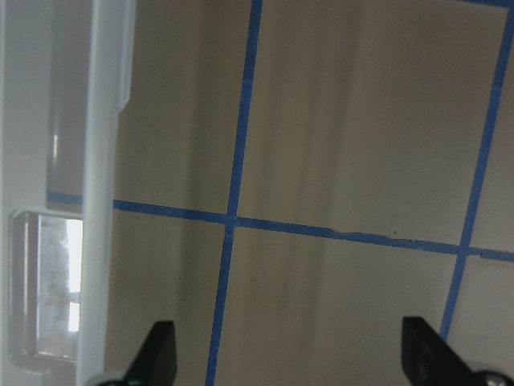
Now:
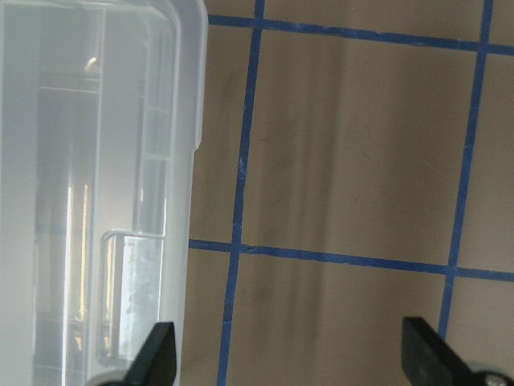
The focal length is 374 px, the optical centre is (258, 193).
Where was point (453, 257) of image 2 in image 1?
[232, 205]
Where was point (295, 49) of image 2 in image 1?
out of view
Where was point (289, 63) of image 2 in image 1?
out of view
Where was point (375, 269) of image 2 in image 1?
[148, 216]
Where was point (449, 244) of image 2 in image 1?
[228, 191]
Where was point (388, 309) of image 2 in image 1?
[164, 259]
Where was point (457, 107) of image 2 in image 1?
[233, 35]
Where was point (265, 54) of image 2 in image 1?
out of view
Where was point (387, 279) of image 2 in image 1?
[162, 227]
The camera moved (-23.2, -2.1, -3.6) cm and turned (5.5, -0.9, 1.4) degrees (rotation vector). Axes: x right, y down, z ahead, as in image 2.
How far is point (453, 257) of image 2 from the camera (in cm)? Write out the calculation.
Same point in image 1: (232, 205)
Lens distortion: small
Corrected for the turn = (232, 205) rotated by (-5.5, 0.9, -1.4) degrees = (238, 242)
Shift in x = 238 − 453 = -215 px
Pixels from centre = 238 − 258 = -20 px
Depth = (focal length × move right − pixels from centre × move ahead) ÷ shift = (374 × (-23.2) − (-20) × (-3.6)) ÷ (-215) = (-8676.8 − 72) ÷ (-215) = -8748.8 ÷ (-215) = 40.7 cm
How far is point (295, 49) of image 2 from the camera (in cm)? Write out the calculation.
Same point in image 1: out of view, so can't triangulate
Estimated depth ≈ 39.3 cm
